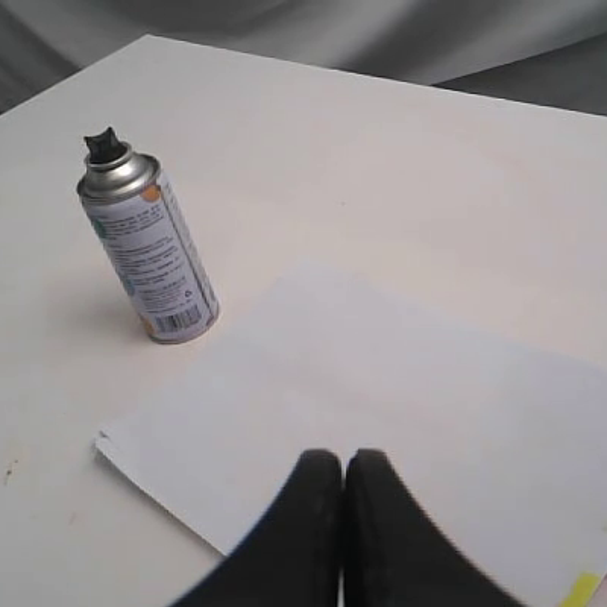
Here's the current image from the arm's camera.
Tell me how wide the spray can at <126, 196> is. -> 0.056 m
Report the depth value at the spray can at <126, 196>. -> 0.482 m
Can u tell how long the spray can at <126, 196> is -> 0.167 m
